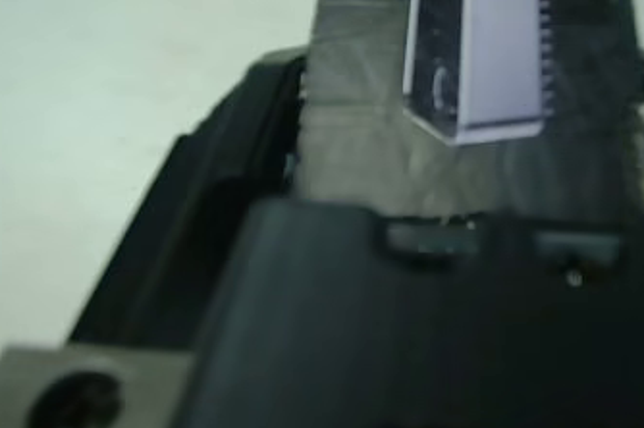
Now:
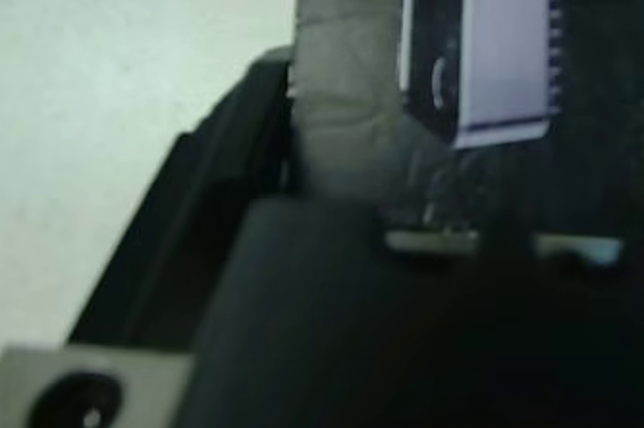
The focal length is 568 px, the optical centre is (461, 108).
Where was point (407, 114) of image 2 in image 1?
moved
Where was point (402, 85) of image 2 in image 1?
moved
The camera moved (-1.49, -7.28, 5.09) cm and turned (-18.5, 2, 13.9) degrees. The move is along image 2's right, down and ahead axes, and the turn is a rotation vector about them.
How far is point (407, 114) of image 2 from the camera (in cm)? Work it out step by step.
Same point in image 1: it moved, so can't triangulate
Depth by eye ≈ 8.6 cm
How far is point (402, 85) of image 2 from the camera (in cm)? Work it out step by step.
Same point in image 1: it moved, so can't triangulate
Depth by eye ≈ 8.7 cm
